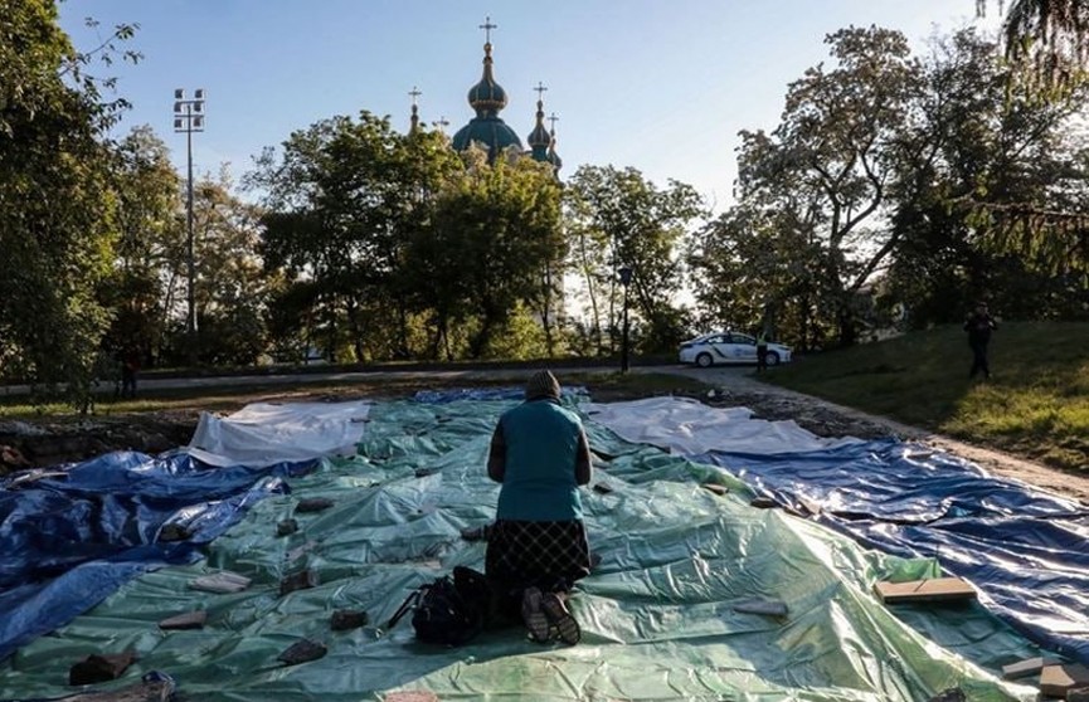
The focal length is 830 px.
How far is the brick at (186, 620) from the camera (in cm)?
481.2
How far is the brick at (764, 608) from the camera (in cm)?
459.8
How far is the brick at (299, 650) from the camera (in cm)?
414.5
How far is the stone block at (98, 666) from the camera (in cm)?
410.5
